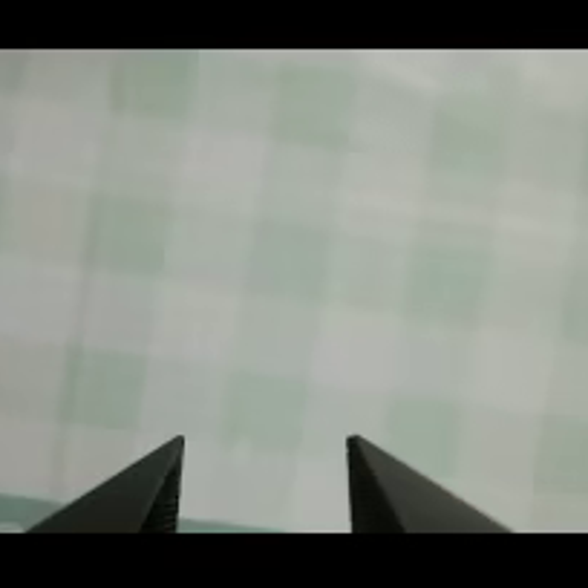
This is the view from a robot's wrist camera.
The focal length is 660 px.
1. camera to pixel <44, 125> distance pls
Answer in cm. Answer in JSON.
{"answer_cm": 31.2}
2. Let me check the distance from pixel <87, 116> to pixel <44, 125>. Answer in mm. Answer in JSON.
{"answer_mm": 21}
